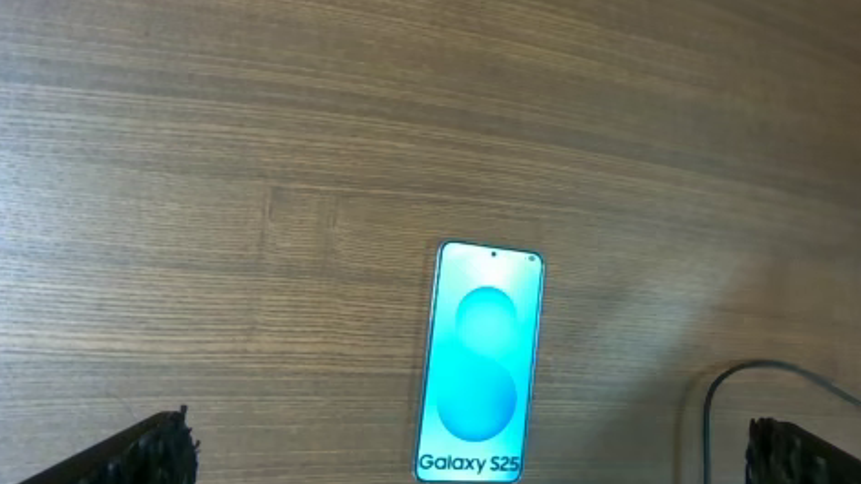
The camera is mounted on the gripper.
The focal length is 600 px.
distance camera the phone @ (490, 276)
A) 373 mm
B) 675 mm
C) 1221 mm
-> A
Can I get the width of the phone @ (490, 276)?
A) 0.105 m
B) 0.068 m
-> B
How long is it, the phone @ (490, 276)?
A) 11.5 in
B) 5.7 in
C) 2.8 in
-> B
